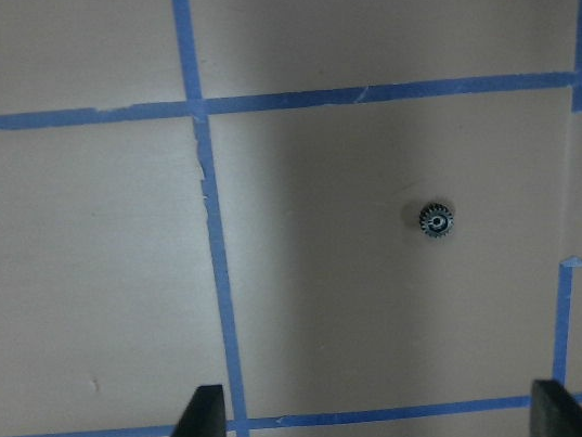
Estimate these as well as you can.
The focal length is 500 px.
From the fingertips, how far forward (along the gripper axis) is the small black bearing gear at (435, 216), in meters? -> 0.18 m.
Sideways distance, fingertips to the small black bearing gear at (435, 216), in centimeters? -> 5 cm to the right.
